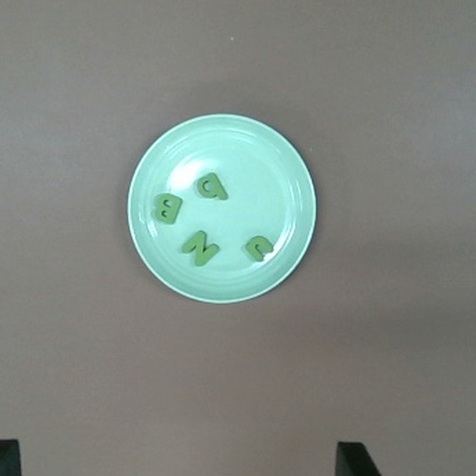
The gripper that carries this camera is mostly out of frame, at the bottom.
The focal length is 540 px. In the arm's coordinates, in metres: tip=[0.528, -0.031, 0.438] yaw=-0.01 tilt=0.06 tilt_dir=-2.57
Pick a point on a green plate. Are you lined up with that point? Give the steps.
Green plate: at (221, 203)
Where the gripper would land: (222, 279)
Error right in the image ≈ 0.000 m
Error up in the image ≈ 0.083 m
Image right, in the arm's axes = (cos(yaw), sin(yaw)) = (cos(-0.01), sin(-0.01)) = (1.000, -0.010)
Image up, in the arm's axes = (-sin(yaw), cos(yaw)) = (0.010, 1.000)
Move = error right × image right + error up × image up = 0.000 × (1.000, -0.010) + 0.083 × (0.010, 1.000) = (0.001, 0.083) m
Goal = tip + move = (0.528, -0.031) + (0.001, 0.083) = (0.529, 0.052) m
Distance to move = √(0.001² + 0.083²) = 0.083 m
Lined up (within 0.02 m)? 0.083 ≥ 0.02, so no
